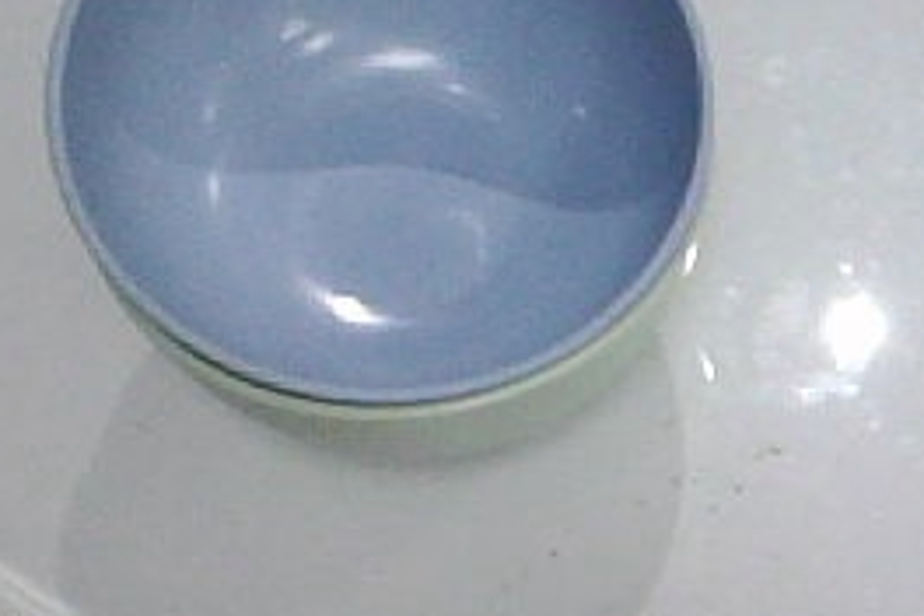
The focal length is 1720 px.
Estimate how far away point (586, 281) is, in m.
0.403
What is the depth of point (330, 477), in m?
0.400
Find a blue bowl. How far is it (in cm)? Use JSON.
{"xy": [383, 71], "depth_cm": 42.1}
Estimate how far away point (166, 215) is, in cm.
39.0
